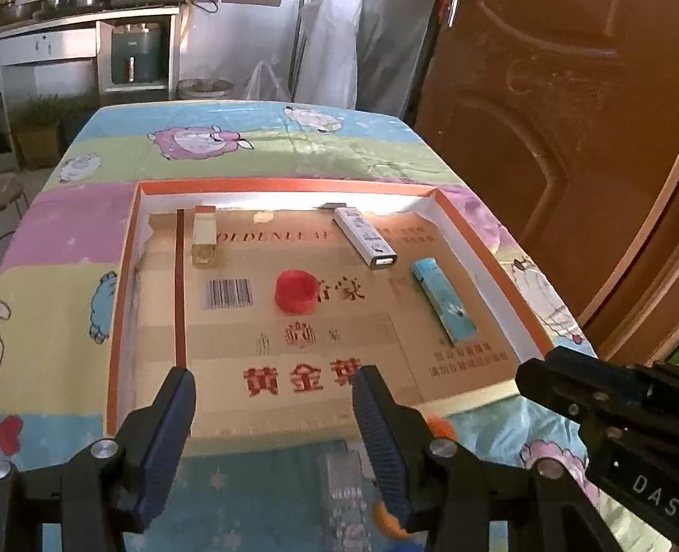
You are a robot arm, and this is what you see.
As far as I can tell, the spot at pixel x=318, y=57 is 50.8 in from the camera.
The 3D distance between the spot at pixel x=454, y=492 and the spot at pixel x=369, y=206 comes to 13.0 in.
Measured from the camera, the spot at pixel x=394, y=406 is 3.8 in away.
The picture puts the spot at pixel x=378, y=183 at a depth of 14.3 in.
